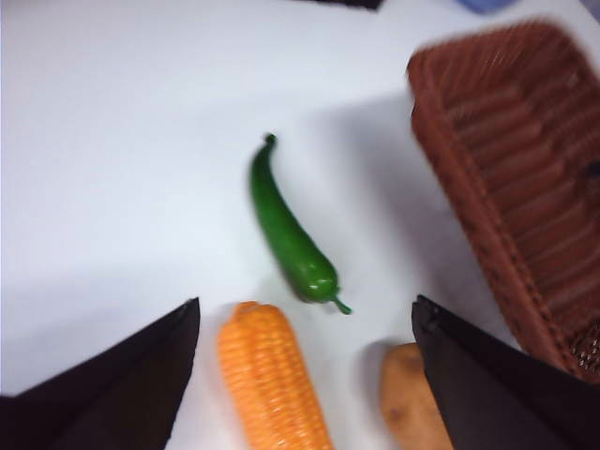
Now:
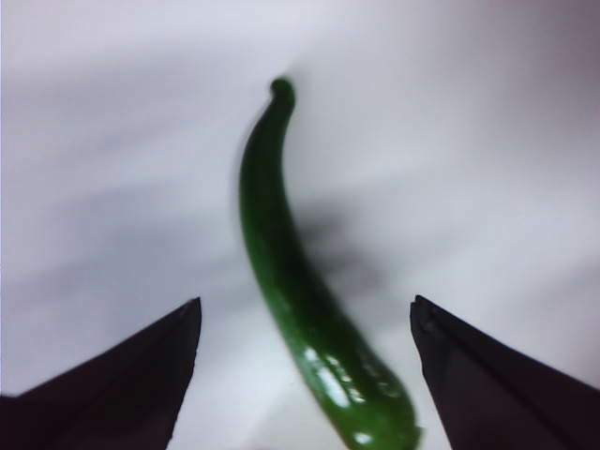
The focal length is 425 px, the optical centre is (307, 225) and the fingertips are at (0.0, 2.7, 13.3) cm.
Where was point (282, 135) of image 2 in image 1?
[269, 157]
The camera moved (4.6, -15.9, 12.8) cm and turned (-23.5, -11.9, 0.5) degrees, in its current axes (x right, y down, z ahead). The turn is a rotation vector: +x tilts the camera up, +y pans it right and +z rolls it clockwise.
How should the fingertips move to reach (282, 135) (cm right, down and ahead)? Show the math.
In image 1: (269, 157)
Lens distortion: small
Without the rotation = (269, 157) rotated by (23.5, 11.9, -0.5) degrees = (359, -48)
Disparity in y = -48 - 135 = -183 px
Pixels from centre = -48 - 225 = -273 px
Depth = (focal length * move down - pixels from centre * move ahead) / disparity = (425 * (-15.9) - (-273) * 12.8) / (-183) = (-6757.5 - (-3494.4)) / (-183) = -3263.1 / (-183) = 17.8 cm
Right of the camera = (x - centre x) * depth / focal length = (282 - 307) * 17.8 / 425 = -1.0 cm
Down from the camera = (y - centre y) * depth / focal length = (135 - 225) * 17.8 / 425 = -3.8 cm
Offset = (right, down, depth) - fingertips = (-1.0, -3.8, 17.8) - (0.0, 2.7, 13.3) = (-1.0, -6.5, 4.5) cm
Between the fingers? no
